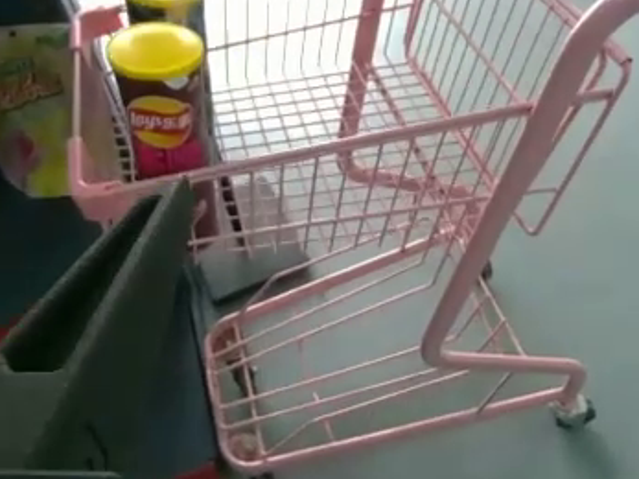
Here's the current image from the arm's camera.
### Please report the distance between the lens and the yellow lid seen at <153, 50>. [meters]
0.436 m

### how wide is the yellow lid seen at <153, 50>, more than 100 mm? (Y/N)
N

